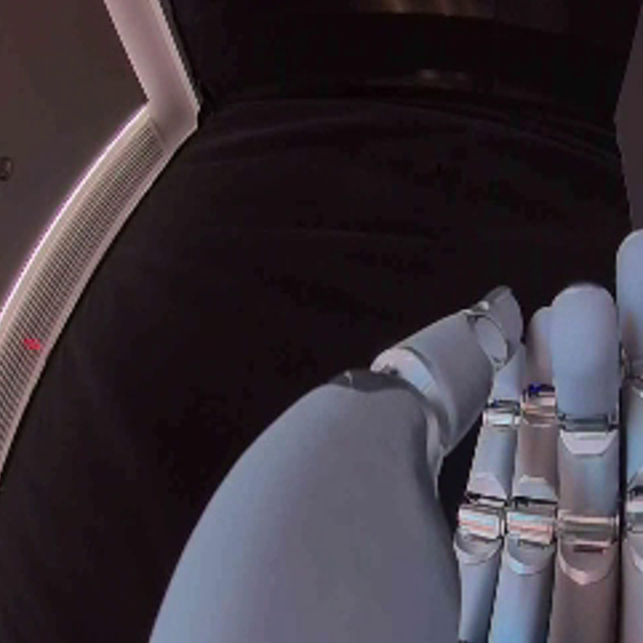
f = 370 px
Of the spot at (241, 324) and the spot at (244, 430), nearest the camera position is the spot at (244, 430).
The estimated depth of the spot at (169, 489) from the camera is 753 mm.
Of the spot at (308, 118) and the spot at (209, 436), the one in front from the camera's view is the spot at (209, 436).
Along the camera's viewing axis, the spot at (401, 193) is 985 mm out.
